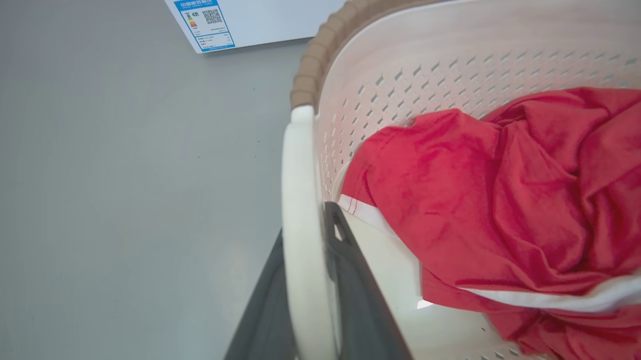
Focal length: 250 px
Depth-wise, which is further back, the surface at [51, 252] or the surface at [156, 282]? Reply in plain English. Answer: In terms of distance to the camera, between the surface at [51, 252] and the surface at [156, 282] the larger belongs to the surface at [51, 252].
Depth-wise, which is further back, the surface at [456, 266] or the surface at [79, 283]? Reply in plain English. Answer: In terms of distance to the camera, between the surface at [456, 266] and the surface at [79, 283] the larger belongs to the surface at [79, 283].
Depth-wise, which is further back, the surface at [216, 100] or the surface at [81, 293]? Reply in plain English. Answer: In terms of distance to the camera, between the surface at [216, 100] and the surface at [81, 293] the larger belongs to the surface at [81, 293].
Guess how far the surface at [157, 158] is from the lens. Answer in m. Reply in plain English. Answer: The surface at [157, 158] sits 0.297 metres from the camera.
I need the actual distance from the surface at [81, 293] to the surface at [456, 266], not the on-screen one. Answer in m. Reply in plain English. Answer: As the crow flies, the surface at [81, 293] to the surface at [456, 266] is 0.475 metres.
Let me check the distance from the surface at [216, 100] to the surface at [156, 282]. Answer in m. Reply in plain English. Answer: A string stretched from the surface at [216, 100] to the surface at [156, 282] would measure 0.233 metres.
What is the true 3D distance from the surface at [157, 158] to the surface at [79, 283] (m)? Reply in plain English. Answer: Measured point to point, the surface at [157, 158] and the surface at [79, 283] are 0.229 metres apart.
